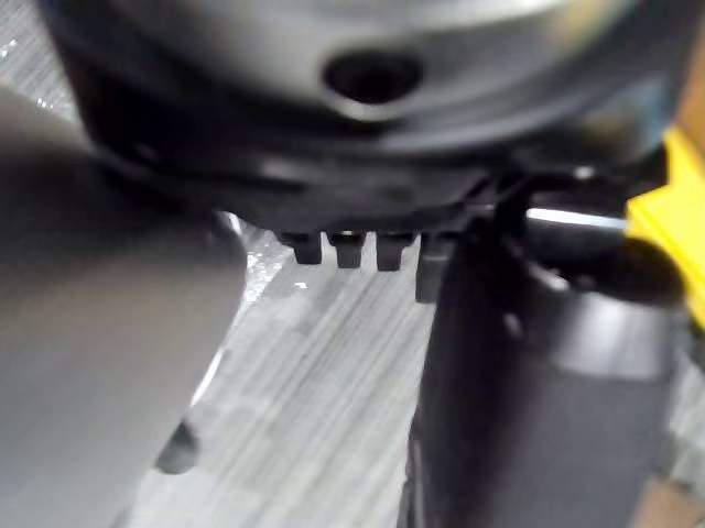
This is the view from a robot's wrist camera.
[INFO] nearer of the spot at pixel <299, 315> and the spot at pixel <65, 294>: the spot at pixel <65, 294>
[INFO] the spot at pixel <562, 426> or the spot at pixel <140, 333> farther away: the spot at pixel <140, 333>
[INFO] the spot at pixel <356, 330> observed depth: 67 cm
